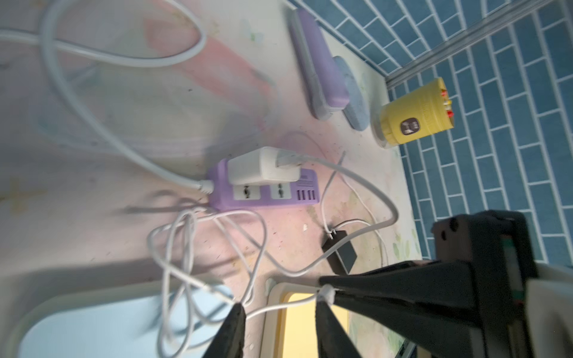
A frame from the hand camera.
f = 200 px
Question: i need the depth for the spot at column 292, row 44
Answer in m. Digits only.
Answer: 0.360

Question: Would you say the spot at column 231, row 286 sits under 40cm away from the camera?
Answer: Yes.

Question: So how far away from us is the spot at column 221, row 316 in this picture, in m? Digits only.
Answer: 0.177

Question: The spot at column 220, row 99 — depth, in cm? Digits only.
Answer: 24.5

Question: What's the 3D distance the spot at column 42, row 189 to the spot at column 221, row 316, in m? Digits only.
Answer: 0.160

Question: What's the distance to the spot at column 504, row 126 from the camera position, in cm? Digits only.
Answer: 53.4

